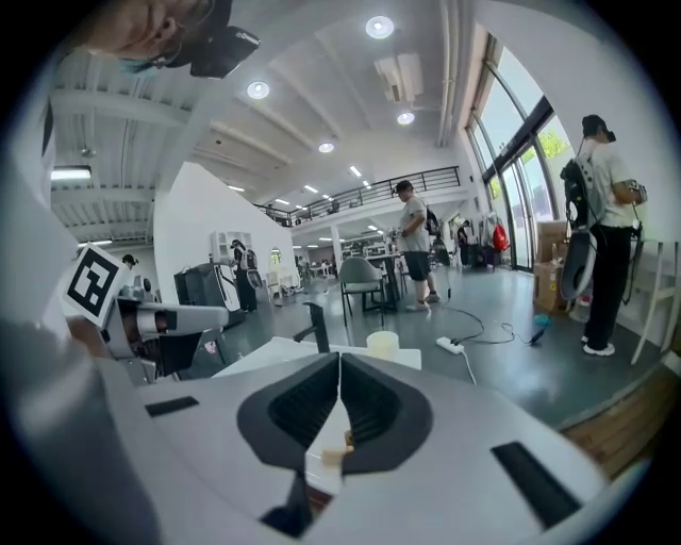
(1) Report the depth value at the point at <382, 166>.
a. 10.39 meters b. 1.83 meters c. 3.27 meters d. 5.83 meters
Solution: d
(2) For this image, determine the depth of the sink at pixel <258, 352>.
a. 0.12 meters b. 0.57 meters c. 1.23 meters d. 0.26 meters
Solution: b
(3) Guess how far the point at <356, 201> is from the lens.
a. 10.21 meters b. 6.78 meters c. 15.38 meters
Solution: b
(4) Please compare the point at <208, 314> and the point at <209, 270> and say which is nearer to the camera.
a. the point at <208, 314> b. the point at <209, 270>
Solution: a
(5) How far into the scene is the point at <201, 273>, counting from the camera?
a. 1.90 meters b. 1.14 meters
Solution: a
(6) Identify whichever of the point at <420, 184> and the point at <328, 324> lies farther from the camera.
a. the point at <328, 324> b. the point at <420, 184>
Solution: b
